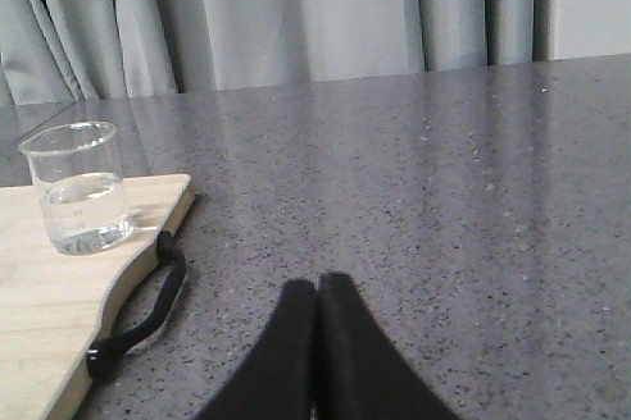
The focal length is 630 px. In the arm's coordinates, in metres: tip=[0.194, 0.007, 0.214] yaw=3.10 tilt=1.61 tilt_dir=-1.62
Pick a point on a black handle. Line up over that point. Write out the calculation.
Black handle: pixel (105, 351)
Going straight down, the gripper lands: below the image
Error right in the image ≈ -0.102 m
Error up in the image ≈ 0.126 m
Image right, in the arm's axes = (cos(yaw), sin(yaw)) = (cos(3.10), sin(3.10)) = (-0.999, 0.042)
Image up, in the arm's axes = (-sin(yaw), cos(yaw)) = (-0.042, -0.999)
Move = error right * image right + error up * image up = -0.102 * (-0.999, 0.042) + 0.126 * (-0.042, -0.999) = (0.097, -0.130) m
New position = tip + move = (0.194, 0.007) + (0.097, -0.130) = (0.291, -0.123) m
Length of the move = sqrt(0.097^2 + (-0.130)^2) = 0.162 m
Lined up to begin with (within 0.02 m)? 0.162 >= 0.02, so no
